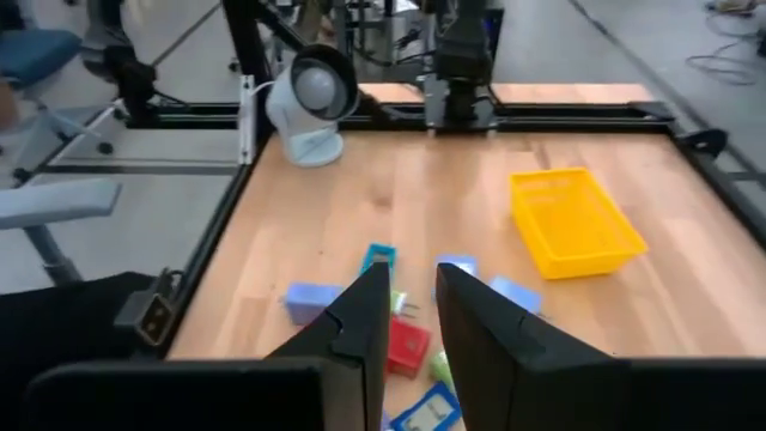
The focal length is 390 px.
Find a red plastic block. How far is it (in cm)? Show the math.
Position in the image: (408, 337)
Endpoints: (398, 373), (412, 325)
Apparent size = √((412 - 398)² + (373 - 325)²) = 50 px
Physical size ≈ 4.7 cm
Distance from the camera = focal length × physical size / apparent size = 390 × 4.7 / 50 = 36.7 cm
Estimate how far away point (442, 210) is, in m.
0.561
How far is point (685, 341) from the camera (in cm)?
40.6
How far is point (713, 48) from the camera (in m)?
2.884
